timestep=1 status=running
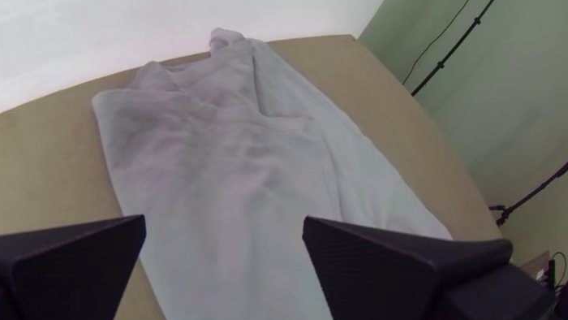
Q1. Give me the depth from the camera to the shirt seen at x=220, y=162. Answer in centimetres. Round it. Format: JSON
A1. {"value_cm": 23}

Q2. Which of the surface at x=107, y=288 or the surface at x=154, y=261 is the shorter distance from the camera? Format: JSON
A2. {"value": "surface at x=107, y=288"}

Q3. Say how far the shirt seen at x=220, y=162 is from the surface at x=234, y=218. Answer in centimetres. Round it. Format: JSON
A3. {"value_cm": 5}

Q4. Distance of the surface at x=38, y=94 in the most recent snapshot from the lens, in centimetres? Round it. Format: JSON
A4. {"value_cm": 18}

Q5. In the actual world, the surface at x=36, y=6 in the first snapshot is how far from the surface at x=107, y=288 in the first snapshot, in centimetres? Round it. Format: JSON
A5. {"value_cm": 21}

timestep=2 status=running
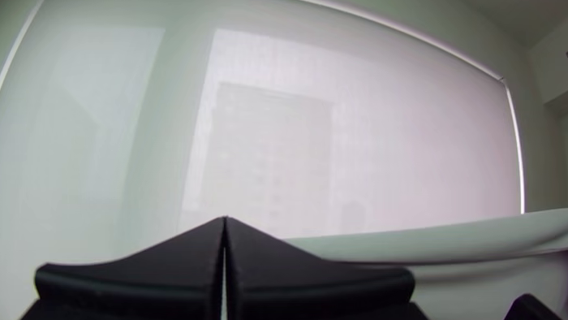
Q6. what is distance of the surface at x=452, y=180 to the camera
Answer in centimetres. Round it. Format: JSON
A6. {"value_cm": 71}

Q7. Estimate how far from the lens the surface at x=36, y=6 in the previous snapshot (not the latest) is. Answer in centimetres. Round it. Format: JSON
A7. {"value_cm": 13}

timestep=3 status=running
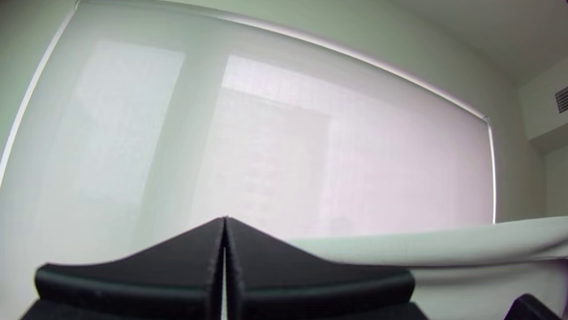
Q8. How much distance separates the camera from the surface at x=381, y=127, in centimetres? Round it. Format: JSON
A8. {"value_cm": 87}

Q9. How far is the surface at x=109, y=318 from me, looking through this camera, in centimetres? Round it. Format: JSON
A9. {"value_cm": 3}

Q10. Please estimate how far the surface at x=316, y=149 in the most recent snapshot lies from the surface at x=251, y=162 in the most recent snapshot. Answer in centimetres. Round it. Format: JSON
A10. {"value_cm": 19}

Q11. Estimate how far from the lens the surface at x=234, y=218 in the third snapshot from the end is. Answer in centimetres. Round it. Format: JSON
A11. {"value_cm": 21}

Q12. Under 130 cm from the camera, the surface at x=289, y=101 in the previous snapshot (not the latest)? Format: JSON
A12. {"value": true}

